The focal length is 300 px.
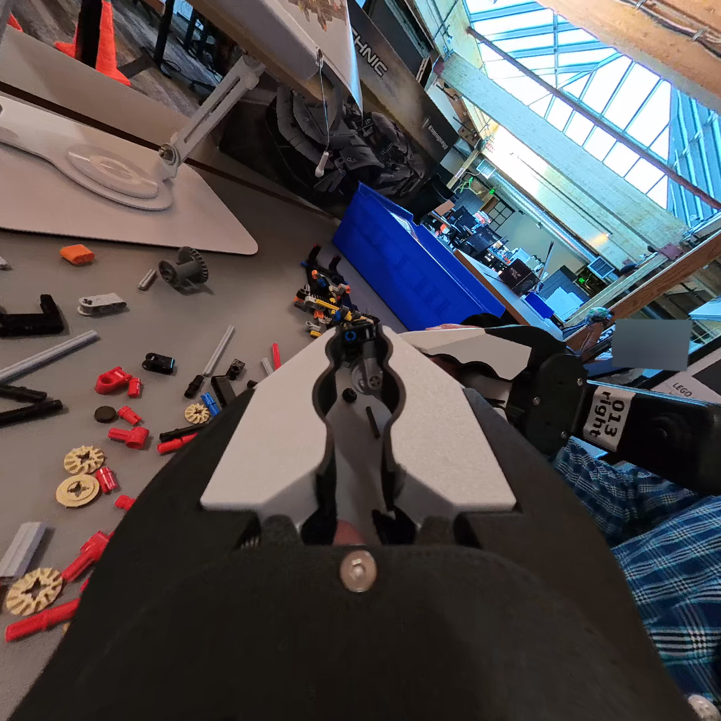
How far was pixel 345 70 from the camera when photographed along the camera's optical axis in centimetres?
31.3

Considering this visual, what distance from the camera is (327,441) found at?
7.6 centimetres

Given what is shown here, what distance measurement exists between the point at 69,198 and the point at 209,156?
0.282 metres

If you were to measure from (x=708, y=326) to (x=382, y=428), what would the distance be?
7069mm

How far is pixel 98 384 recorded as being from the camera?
0.486 feet

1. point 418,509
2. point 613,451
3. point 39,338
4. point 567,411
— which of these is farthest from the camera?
point 567,411

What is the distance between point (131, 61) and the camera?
2.653 meters

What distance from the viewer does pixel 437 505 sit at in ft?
0.210

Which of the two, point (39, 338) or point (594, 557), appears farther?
point (39, 338)

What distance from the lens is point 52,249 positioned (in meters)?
0.189

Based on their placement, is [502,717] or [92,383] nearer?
[502,717]

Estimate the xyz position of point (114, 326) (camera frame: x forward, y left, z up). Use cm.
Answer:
(18.1, 14.7, 2.1)

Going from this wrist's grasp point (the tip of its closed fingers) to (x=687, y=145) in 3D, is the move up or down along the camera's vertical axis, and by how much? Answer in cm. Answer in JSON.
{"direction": "up", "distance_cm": 298.2}

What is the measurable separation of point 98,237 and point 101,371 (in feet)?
0.380

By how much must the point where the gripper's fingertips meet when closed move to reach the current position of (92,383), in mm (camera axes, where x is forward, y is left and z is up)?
(2, 136, -27)

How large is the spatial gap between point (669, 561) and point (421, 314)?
0.346 metres

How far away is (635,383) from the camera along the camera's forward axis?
1360 millimetres

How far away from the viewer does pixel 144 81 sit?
2531 mm

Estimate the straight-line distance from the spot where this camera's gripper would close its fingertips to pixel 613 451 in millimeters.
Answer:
181

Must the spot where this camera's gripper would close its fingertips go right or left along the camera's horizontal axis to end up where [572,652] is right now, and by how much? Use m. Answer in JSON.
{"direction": "right", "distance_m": 0.029}

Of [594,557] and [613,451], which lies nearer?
[594,557]

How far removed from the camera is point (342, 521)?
190 millimetres

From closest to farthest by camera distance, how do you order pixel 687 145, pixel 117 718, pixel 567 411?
1. pixel 117 718
2. pixel 567 411
3. pixel 687 145

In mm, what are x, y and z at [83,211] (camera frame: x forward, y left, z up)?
(219, 201, 108)

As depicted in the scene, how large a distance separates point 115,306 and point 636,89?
7208 mm

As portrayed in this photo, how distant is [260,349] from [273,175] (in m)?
0.439

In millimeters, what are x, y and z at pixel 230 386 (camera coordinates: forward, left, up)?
(195, 84, -17)
